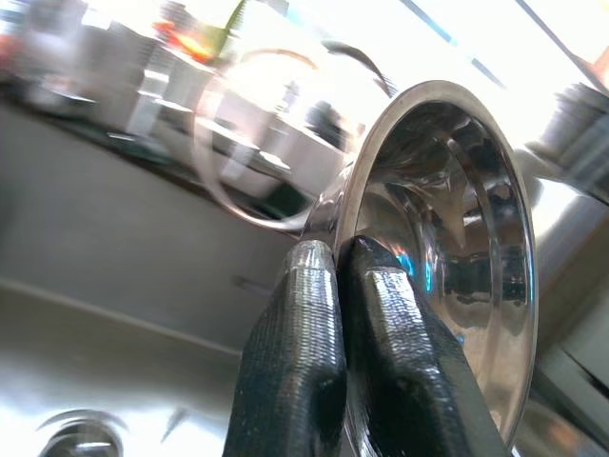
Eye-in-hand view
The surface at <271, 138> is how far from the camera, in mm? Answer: Somewhere near 512 mm.
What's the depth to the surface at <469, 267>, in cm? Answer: Roughly 19.1 cm.
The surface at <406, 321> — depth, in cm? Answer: The surface at <406, 321> sits about 6.2 cm away.
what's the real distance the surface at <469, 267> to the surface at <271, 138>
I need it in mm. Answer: Just about 373 mm.
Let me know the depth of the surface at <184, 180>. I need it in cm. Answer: About 49.0 cm.
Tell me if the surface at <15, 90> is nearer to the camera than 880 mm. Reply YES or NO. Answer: YES.
